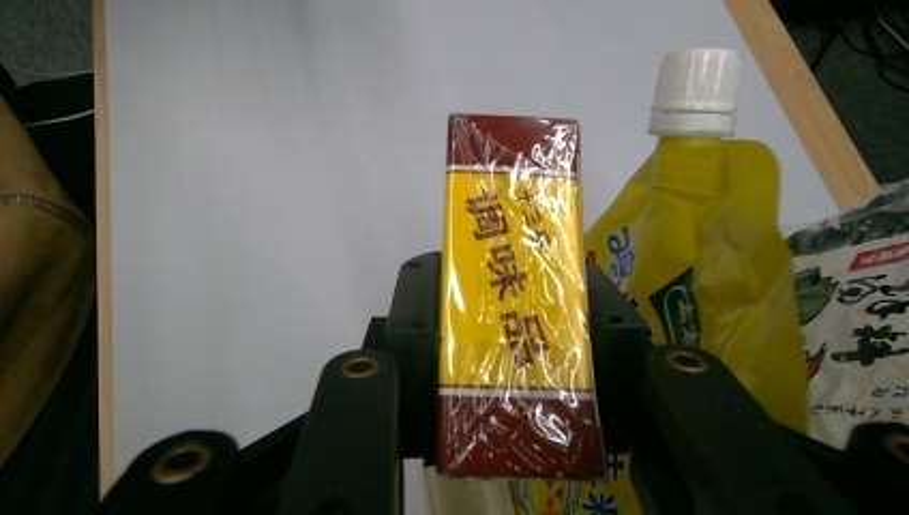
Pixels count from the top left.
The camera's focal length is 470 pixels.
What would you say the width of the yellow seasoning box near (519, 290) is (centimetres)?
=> Around 2.5 cm
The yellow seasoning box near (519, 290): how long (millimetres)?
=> Around 64 mm
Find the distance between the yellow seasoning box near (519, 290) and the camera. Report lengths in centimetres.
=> Around 8.1 cm
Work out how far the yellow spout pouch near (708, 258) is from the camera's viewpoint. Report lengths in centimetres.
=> Around 11.1 cm
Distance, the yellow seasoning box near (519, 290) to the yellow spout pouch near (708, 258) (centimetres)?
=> Around 5.9 cm
